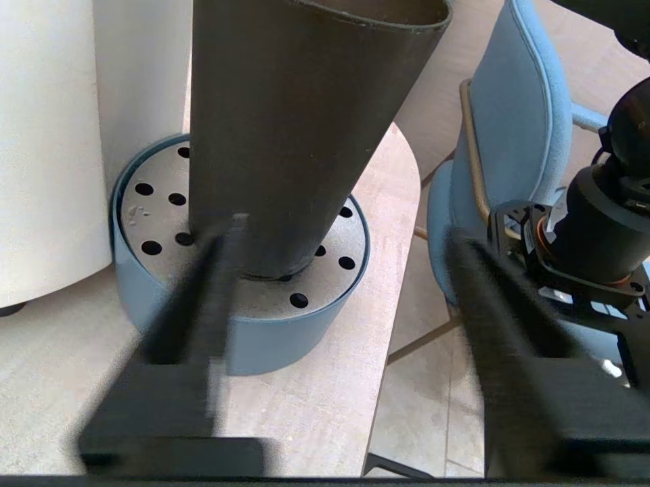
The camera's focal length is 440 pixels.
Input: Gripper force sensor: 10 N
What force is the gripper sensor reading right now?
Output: The gripper force sensor reads 10 N.
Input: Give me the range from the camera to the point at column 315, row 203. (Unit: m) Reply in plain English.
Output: About 0.163 m from the camera.
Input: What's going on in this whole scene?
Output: A gripper's black fingers reach over a pale table, where a dark open container stands on a round blue base with holes in its top. A large white object is on the left, and a blue chair is beside the table on the right. Some black robotic equipment is also visible at the right edge.
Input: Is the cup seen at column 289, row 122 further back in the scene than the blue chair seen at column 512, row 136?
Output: no
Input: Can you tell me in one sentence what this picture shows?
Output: A dark, open-topped container stands on a round blue base with a perforated grey top, on a table seen between the blurry black fingers of a gripper.
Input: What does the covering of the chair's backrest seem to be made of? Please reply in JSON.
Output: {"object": "chair backrest covering", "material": "fabric"}
